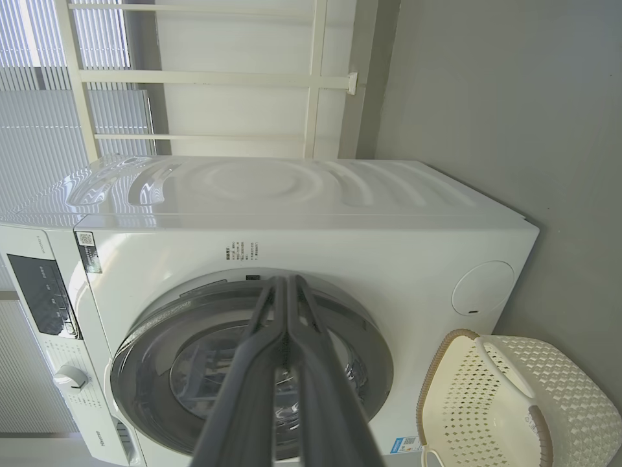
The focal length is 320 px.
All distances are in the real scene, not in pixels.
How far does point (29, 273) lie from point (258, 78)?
0.90m

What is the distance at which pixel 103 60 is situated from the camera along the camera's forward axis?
93.4 cm

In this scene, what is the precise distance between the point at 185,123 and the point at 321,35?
52.4 centimetres

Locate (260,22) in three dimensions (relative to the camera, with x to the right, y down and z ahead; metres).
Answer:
(-0.158, -0.663, 0.985)

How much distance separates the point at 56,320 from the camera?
0.40 meters

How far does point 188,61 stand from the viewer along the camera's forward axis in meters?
0.98

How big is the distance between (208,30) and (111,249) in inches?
34.95

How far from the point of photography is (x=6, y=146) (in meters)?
1.02

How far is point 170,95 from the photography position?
1.01 meters

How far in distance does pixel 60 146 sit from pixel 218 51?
66.7cm

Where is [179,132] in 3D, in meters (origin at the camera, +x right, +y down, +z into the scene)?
(-0.453, -0.349, 1.063)

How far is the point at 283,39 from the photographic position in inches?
40.09

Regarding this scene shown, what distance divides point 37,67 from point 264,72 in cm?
75.2

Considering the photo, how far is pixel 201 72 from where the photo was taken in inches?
38.58

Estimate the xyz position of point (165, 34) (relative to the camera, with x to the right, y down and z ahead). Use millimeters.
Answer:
(-450, -620, 940)

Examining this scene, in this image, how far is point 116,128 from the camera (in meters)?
1.02

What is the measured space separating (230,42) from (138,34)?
0.28m

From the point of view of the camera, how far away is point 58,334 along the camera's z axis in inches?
15.91
